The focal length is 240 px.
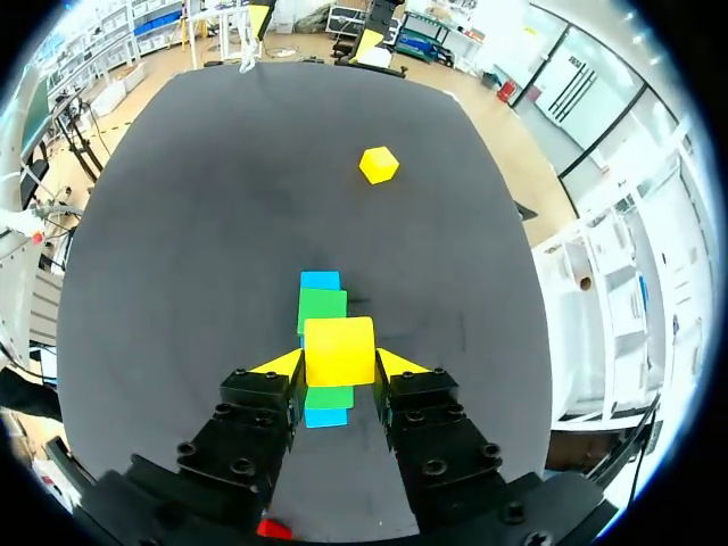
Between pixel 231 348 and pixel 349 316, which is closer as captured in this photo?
pixel 231 348

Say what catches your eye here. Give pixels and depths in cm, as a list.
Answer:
- held cube [339,347]: 10.7 cm

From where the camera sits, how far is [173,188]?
0.216m

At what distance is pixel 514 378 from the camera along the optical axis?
22.1cm

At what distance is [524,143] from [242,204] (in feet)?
11.685

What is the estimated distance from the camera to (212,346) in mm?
174

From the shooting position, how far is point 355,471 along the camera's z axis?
0.156 meters

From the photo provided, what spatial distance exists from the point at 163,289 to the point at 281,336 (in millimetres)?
125

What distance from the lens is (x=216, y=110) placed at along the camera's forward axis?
274 millimetres

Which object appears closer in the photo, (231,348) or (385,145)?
(231,348)

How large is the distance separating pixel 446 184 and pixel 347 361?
28.9cm

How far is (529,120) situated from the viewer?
8.617 ft

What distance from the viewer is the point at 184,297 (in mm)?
182

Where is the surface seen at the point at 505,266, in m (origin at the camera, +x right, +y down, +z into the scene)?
(0.214, 0.003, 0.277)

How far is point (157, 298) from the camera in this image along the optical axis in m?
0.174

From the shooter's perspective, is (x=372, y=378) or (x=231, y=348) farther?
(x=231, y=348)

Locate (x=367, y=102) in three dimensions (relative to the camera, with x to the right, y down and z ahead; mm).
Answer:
(35, -278, 346)

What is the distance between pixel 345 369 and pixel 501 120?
3653mm
